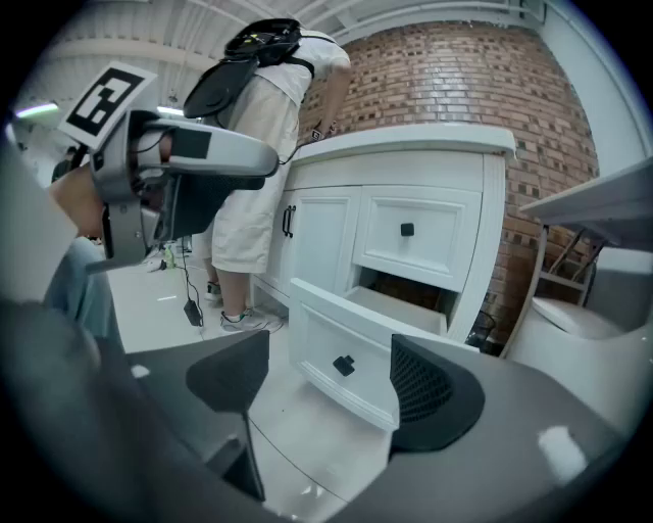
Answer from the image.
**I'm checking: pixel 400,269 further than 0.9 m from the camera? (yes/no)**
No

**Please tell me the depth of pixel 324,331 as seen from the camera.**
Approximately 0.233 m

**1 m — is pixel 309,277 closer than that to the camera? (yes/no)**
Yes

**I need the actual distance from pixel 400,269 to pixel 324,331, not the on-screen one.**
Approximately 0.233 m

